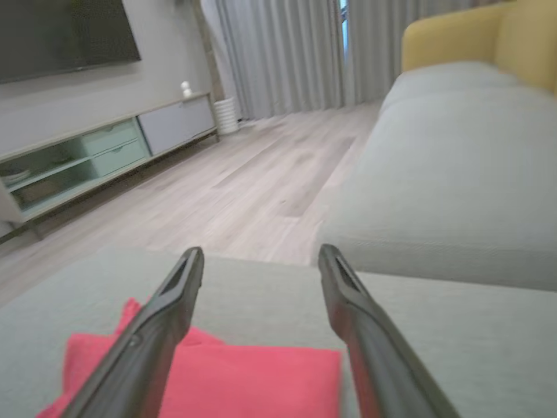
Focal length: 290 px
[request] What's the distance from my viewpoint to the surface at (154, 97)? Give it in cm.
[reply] 264.0 cm or so.
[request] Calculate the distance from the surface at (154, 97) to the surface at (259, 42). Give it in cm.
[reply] About 151.6 cm.
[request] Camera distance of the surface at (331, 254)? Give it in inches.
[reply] Looks like 4.1 in.
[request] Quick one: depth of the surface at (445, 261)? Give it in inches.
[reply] I'd say 15.9 in.
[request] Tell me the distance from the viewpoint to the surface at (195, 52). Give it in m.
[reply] Looks like 3.079 m.
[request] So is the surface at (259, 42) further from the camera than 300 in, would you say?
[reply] no
